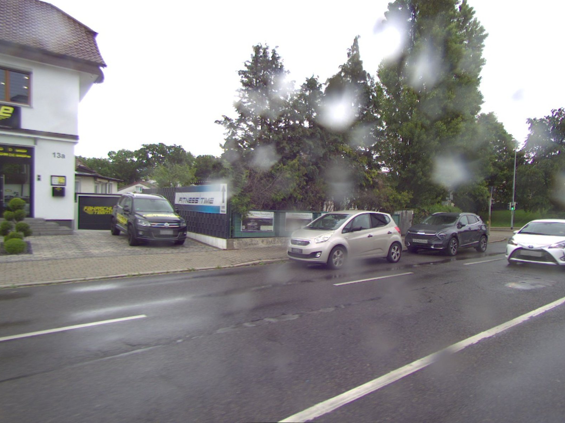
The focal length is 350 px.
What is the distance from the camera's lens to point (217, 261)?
9556mm

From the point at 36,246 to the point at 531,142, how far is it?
221ft

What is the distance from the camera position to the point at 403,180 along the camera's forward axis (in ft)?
71.3

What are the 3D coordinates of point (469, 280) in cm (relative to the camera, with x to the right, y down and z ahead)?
(427, 153, 793)

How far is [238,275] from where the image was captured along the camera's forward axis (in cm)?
1225

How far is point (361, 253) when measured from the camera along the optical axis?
10184mm

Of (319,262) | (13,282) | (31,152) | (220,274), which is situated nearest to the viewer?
(13,282)

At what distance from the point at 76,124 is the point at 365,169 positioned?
13499 mm

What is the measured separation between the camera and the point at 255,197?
12847 mm

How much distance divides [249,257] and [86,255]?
14.2ft

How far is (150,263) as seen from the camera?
29.4ft

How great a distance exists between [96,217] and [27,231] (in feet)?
38.3

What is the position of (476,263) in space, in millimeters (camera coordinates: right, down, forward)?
(5966, 1544, 10646)

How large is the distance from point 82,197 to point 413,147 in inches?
754

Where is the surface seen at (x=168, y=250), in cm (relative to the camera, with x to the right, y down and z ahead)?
(-356, 116, 1091)

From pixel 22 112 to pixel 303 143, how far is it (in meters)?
10.8

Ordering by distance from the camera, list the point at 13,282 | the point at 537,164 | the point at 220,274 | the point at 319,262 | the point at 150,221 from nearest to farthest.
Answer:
1. the point at 13,282
2. the point at 319,262
3. the point at 150,221
4. the point at 220,274
5. the point at 537,164

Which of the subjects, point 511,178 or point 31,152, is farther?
point 511,178

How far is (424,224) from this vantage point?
1358cm

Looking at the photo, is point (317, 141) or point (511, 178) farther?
point (511, 178)

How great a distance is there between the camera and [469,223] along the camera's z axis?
1470 centimetres

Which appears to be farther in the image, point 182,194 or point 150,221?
point 182,194

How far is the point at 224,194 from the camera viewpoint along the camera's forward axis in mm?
12010
